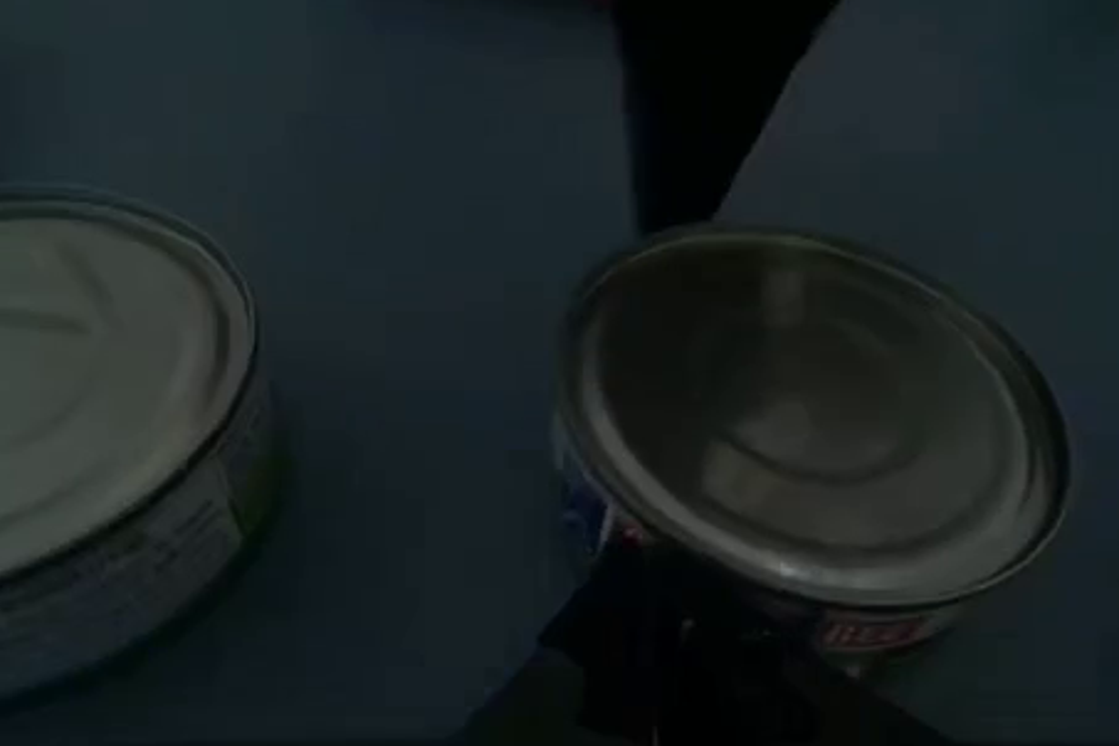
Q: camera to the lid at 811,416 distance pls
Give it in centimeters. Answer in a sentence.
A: Seen from the camera, the lid at 811,416 lies at a depth of 13.1cm.
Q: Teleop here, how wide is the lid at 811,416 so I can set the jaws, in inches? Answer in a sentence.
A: The estimated width of the lid at 811,416 is 3.3in.
